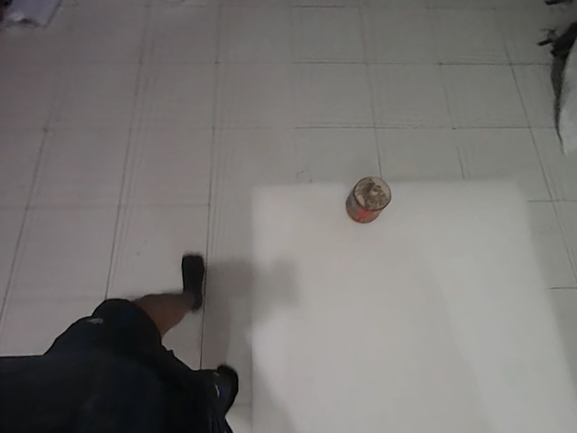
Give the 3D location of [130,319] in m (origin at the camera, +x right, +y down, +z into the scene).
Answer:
(-0.306, 0.199, 0.598)

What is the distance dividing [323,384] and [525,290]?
0.951m

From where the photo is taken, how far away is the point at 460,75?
5.243 ft

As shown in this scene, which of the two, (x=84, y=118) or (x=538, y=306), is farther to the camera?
(x=84, y=118)

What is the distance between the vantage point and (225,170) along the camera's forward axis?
1.483 meters

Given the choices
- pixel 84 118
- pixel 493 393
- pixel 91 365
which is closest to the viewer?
pixel 91 365

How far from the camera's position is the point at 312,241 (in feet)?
4.569

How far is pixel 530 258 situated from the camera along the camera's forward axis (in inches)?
53.74

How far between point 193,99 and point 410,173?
1173 millimetres

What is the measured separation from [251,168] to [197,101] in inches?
19.81

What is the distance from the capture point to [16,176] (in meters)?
1.430

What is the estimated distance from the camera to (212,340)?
1229 millimetres

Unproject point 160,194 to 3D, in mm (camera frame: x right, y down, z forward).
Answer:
(-598, -102, 1444)

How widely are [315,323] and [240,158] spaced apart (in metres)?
0.825

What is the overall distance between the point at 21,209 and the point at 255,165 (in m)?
1.046

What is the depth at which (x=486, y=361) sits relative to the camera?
126.3 centimetres

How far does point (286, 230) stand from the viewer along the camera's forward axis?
1385mm

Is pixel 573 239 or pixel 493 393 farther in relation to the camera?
pixel 573 239

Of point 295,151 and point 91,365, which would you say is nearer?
point 91,365

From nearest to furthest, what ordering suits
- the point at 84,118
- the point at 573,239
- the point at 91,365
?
the point at 91,365, the point at 573,239, the point at 84,118

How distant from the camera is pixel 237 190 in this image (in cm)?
143.6

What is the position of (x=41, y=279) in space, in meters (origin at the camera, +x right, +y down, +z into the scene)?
(-1.044, 0.266, 1.309)

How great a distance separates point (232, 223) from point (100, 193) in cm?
65.9
